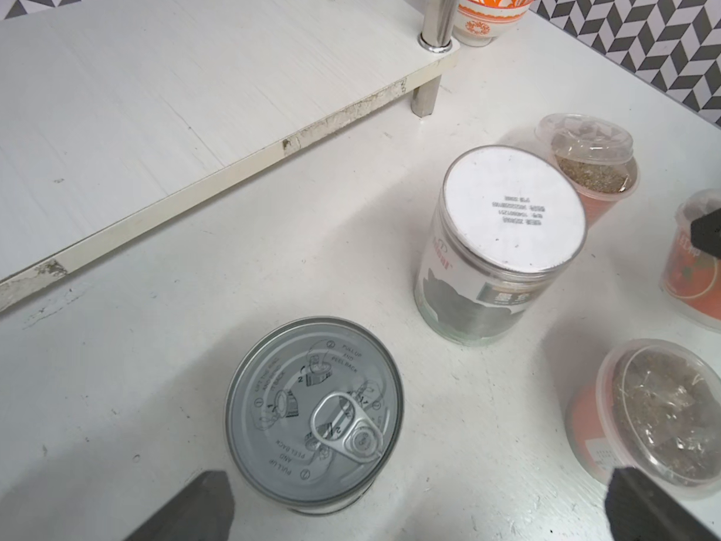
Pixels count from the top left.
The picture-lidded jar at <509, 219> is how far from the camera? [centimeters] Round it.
21 centimeters
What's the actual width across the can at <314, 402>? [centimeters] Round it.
7 centimeters
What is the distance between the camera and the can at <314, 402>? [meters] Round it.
0.17 meters
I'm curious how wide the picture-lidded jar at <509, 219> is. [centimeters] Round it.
7 centimeters
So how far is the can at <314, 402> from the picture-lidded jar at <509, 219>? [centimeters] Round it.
13 centimeters
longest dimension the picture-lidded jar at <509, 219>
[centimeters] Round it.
12 centimeters
